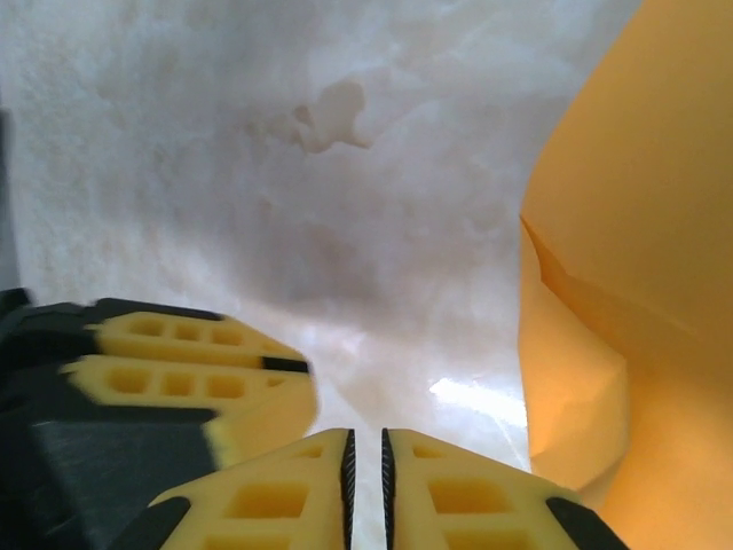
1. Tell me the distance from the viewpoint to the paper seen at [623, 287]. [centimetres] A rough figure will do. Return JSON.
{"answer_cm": 12}
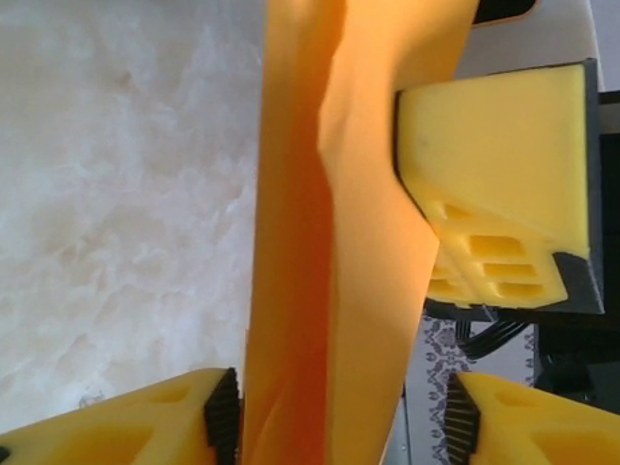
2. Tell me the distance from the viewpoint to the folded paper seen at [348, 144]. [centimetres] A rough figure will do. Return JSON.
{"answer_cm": 7}
